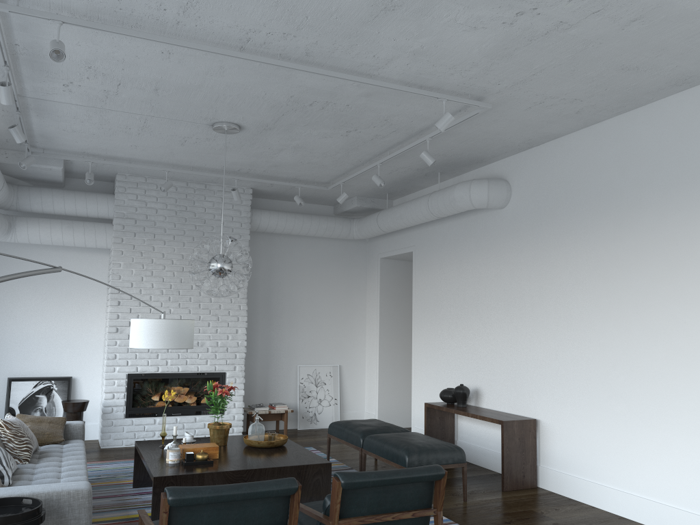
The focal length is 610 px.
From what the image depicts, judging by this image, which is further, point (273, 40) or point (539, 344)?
point (539, 344)

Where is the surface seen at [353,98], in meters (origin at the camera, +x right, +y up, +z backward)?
(0.03, 1.29, -4.77)

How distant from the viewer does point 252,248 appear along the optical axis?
8483 millimetres

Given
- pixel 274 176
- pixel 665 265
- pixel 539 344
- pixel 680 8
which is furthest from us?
pixel 274 176

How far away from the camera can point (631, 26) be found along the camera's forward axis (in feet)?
11.7

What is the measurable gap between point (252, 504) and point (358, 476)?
0.54 metres

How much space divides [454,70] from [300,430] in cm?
573

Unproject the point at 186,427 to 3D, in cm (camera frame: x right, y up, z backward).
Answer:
(-198, -199, -732)

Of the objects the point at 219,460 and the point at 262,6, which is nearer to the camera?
the point at 262,6

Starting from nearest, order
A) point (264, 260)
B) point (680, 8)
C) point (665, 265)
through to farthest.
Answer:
point (680, 8) < point (665, 265) < point (264, 260)

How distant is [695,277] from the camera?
14.2 feet

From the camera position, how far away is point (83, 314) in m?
7.51

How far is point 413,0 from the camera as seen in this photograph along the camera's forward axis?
3.32 meters

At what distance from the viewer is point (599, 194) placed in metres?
5.17

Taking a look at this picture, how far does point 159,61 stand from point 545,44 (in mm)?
2558

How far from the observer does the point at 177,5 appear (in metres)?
3.43

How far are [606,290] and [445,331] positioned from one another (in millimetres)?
2426

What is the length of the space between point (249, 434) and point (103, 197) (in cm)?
372

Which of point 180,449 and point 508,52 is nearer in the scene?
point 508,52

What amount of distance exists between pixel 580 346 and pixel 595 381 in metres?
0.33

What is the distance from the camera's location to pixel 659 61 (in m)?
4.02

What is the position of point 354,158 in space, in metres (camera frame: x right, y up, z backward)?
(0.05, 1.11, -6.46)

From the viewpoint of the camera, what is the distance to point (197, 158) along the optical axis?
6601 millimetres
